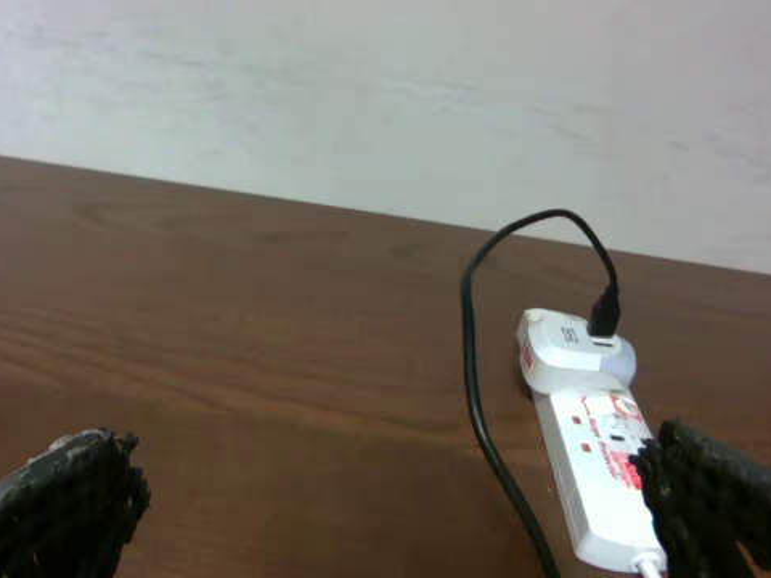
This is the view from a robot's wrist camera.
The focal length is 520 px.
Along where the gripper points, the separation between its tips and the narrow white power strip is 0.22 m.
